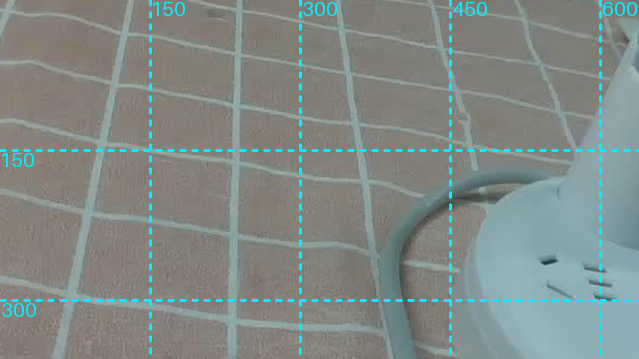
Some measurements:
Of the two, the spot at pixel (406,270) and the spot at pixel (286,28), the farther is the spot at pixel (286,28).
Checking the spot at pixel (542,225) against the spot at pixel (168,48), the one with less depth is the spot at pixel (542,225).
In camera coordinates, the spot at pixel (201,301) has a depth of 30.4 cm.
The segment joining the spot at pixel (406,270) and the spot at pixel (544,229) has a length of 4.8 cm.
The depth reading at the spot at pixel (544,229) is 32.1 cm.
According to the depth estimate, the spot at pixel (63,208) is 32.5 cm from the camera.
